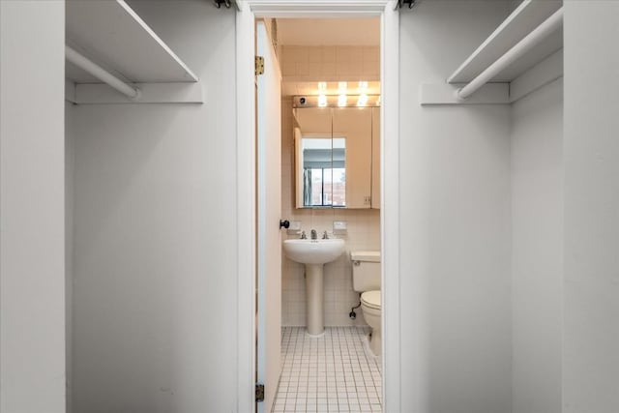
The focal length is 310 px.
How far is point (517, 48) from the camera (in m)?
0.863
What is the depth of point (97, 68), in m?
0.982
